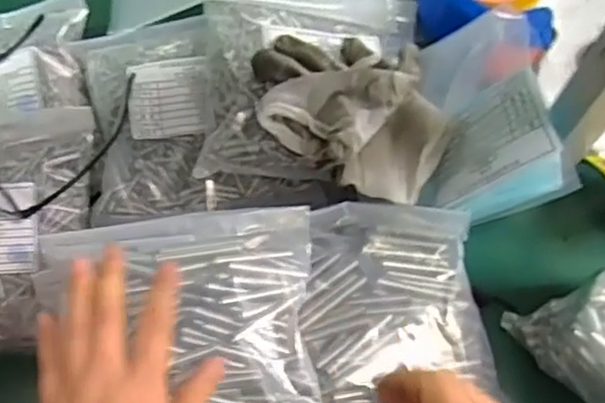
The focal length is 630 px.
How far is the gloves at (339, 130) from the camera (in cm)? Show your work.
Opposite edges: (256, 121), (448, 121)
Actual span ≈ 14.5 cm
Span in pixels = 448 - 256 = 192 px
Depth = focal length · actual span / span in pixels = 630 · 14.5 / 192 = 47.6 cm
